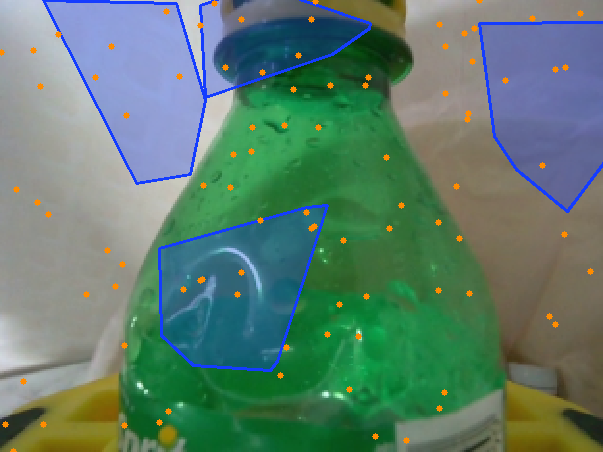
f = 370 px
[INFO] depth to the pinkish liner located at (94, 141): 11.0 inches
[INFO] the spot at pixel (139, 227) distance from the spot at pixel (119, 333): 8.2 inches
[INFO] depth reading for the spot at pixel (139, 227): 13.8 inches
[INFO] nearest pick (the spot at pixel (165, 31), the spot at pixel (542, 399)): the spot at pixel (542, 399)
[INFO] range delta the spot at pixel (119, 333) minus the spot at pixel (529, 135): 11.9 inches
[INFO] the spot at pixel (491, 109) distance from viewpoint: 7.2 inches
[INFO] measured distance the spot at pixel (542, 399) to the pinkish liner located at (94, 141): 12.1 inches
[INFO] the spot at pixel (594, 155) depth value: 6.6 inches
